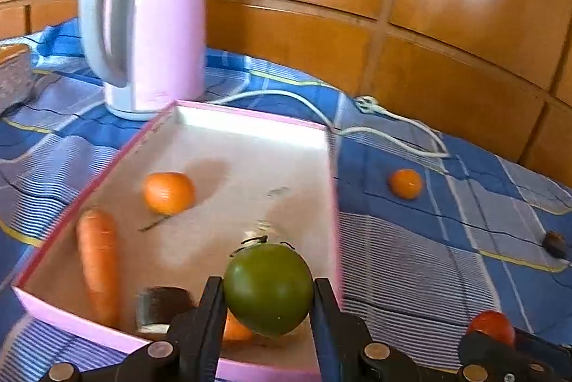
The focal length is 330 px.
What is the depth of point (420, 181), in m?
0.350
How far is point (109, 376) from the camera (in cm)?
7.0
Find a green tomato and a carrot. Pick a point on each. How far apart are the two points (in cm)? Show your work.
Green tomato: at (268, 289), depth ≈ 10.4 cm
Carrot: at (100, 255), depth ≈ 18.6 cm
Offset across the image ≈ 10.4 cm
Depth offset = 18.6 - 10.4 = 8.2 cm
Straight-line distance = √(offset across the image² + depth offset²) = √(10.4² + 8.2²) = 13.2 cm
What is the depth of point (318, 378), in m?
0.145
